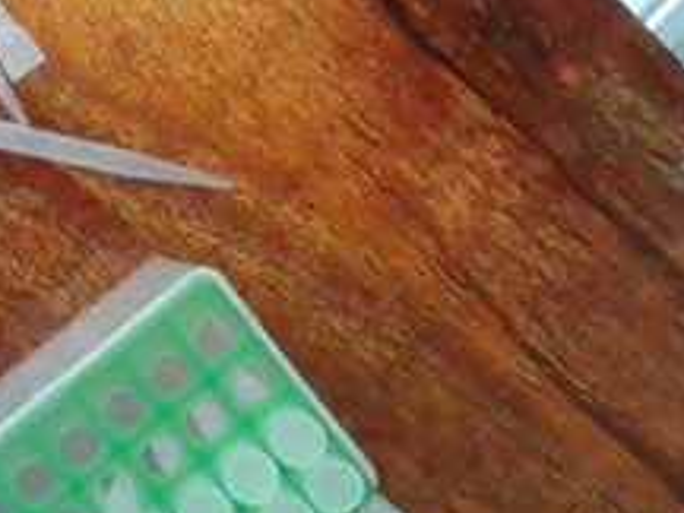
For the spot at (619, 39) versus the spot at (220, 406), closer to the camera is the spot at (220, 406).
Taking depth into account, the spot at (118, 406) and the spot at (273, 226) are six inches apart.
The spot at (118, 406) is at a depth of sixteen inches.
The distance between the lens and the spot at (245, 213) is twenty-two inches.
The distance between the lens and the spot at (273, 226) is twenty-two inches.
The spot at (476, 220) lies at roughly twenty-three inches from the camera.
